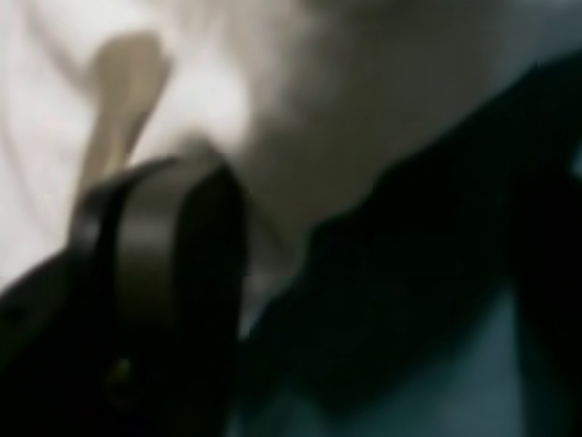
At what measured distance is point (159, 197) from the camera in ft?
0.295

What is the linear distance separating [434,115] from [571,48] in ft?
0.099

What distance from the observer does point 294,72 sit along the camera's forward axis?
0.104 m

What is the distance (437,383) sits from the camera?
0.424 ft

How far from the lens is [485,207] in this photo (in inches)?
4.98

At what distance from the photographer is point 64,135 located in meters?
0.151

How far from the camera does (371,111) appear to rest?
0.348 feet

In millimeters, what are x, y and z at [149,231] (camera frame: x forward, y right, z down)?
(86, -16, 2)

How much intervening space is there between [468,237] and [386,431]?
41 millimetres

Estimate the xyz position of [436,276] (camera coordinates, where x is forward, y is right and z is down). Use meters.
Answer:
(0.130, 0.028, 0.011)

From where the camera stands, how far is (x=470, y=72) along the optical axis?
102mm

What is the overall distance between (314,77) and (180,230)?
31 mm

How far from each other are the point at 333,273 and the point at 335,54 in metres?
0.053

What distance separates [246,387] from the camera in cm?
15.0

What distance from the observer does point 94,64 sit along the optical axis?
0.143 m

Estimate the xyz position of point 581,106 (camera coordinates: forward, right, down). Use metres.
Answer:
(0.119, 0.051, -0.020)
